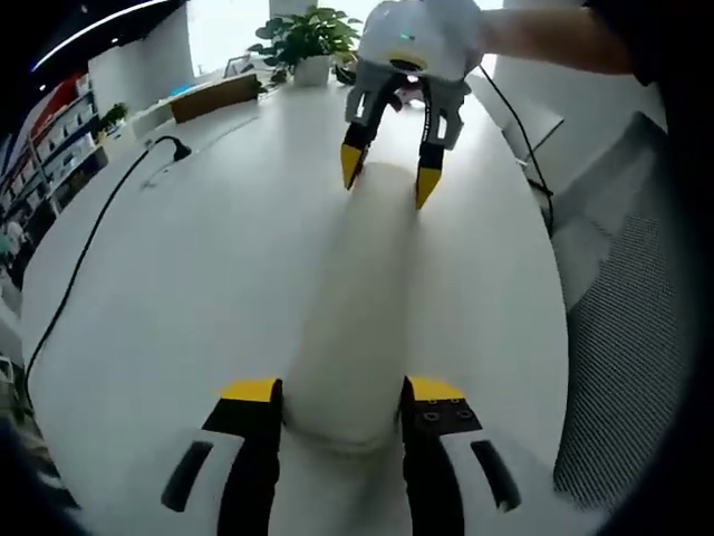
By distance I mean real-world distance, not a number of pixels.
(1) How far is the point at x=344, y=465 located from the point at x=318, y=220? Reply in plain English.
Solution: The straight-line distance between the point at x=344, y=465 and the point at x=318, y=220 is 19.1 centimetres.
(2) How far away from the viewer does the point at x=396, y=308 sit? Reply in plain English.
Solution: From the lens, the point at x=396, y=308 is about 12.5 centimetres away.
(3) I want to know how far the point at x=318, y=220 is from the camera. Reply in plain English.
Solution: From the viewpoint of this photo, the point at x=318, y=220 is 20.9 centimetres away.
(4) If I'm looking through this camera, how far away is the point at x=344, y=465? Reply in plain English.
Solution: In this image, the depth of the point at x=344, y=465 is roughly 9.9 centimetres.
